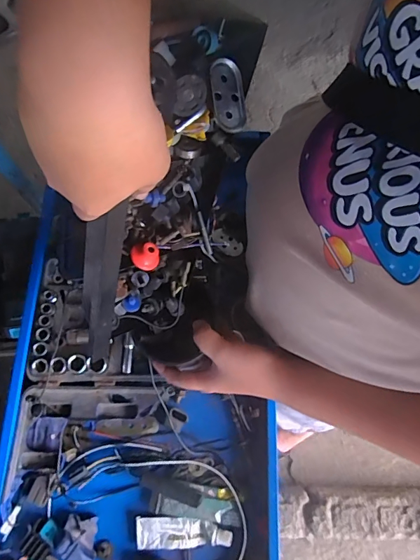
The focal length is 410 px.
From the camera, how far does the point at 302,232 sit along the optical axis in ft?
0.974

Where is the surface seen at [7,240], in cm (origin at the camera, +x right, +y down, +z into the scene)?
(-47.1, -10.1, 96.0)

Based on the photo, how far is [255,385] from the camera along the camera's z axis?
0.432m

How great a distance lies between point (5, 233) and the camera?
95.5 centimetres

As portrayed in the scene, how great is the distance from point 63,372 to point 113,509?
0.180 m

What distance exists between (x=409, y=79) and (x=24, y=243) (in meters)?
0.948

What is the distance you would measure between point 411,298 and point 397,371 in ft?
0.441

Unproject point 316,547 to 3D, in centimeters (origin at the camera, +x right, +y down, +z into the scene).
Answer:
(29.4, 71.6, 120.6)

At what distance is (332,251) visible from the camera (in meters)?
0.278

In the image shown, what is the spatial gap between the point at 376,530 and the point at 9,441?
0.918 m

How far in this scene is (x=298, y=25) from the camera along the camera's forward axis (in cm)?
165.6

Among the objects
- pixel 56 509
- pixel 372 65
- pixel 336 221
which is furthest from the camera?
pixel 56 509

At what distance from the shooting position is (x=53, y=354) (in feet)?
1.838

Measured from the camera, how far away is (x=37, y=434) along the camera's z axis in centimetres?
55.8

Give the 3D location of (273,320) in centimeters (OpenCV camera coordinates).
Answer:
(6.5, 3.7, 42.3)

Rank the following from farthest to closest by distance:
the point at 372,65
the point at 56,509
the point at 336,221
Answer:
the point at 56,509
the point at 336,221
the point at 372,65

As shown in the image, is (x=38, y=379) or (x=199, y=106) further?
(x=38, y=379)

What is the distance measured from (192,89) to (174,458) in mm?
463

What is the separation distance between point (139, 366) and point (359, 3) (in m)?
1.819

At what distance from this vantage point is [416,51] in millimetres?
187

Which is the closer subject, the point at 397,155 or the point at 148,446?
the point at 397,155

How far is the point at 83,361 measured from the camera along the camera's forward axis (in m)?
0.556

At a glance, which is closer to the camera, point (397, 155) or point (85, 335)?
point (397, 155)
